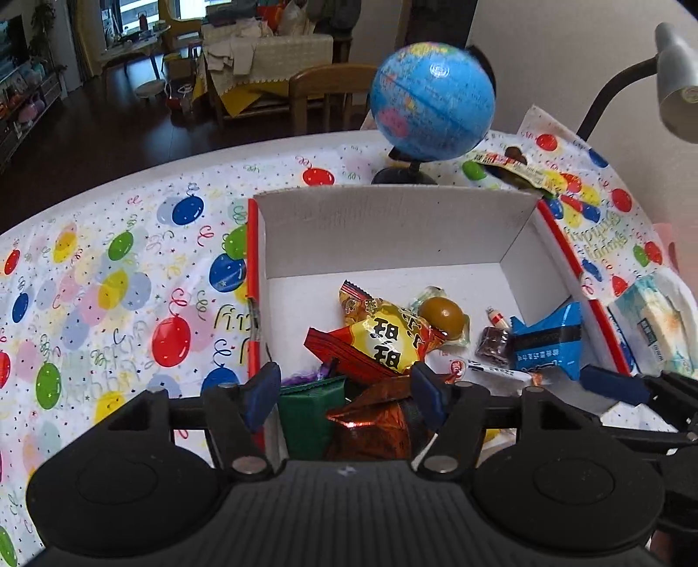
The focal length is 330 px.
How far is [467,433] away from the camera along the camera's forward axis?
72mm

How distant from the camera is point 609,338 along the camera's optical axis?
0.199 metres

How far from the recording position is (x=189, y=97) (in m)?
1.648

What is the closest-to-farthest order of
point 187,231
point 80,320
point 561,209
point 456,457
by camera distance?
point 456,457 < point 80,320 < point 187,231 < point 561,209

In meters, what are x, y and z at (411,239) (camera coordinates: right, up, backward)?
(0.063, 0.049, -0.306)

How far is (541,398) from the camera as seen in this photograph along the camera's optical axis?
0.271 ft

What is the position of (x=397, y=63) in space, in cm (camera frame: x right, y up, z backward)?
(5.0, 21.9, -25.6)

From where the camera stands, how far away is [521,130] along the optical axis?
1.673 feet

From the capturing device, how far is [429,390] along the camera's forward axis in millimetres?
112

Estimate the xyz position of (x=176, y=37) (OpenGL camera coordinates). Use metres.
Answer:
(-2.123, 3.200, -2.754)

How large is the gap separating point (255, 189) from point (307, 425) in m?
0.297

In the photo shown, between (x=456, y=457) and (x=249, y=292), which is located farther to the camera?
(x=249, y=292)

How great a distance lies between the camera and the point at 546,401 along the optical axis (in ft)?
0.266

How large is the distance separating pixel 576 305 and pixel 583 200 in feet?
1.087

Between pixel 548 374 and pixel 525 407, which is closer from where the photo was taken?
pixel 525 407

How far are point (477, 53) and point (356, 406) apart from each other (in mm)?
350

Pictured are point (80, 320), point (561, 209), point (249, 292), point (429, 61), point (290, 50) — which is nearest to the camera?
point (249, 292)

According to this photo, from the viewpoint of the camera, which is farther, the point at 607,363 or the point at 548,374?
the point at 548,374

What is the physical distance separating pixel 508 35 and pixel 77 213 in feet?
3.588

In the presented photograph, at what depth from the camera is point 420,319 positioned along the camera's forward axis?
258 mm

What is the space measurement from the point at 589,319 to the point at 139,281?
1.433 ft

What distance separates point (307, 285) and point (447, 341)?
14.2 centimetres

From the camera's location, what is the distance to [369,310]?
24.3cm
